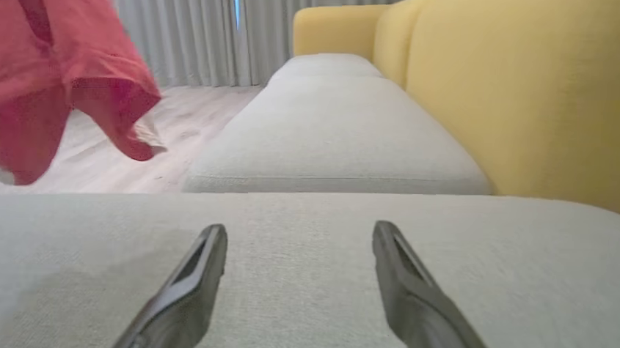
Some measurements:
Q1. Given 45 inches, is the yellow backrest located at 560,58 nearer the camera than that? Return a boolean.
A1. true

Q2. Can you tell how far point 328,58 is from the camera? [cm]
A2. 232.4 centimetres

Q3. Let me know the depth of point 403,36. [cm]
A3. 161.6 centimetres

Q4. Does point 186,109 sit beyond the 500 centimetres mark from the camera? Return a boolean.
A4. false

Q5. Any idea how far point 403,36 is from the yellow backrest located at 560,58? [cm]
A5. 116.8 centimetres

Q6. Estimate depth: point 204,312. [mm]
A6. 79 millimetres

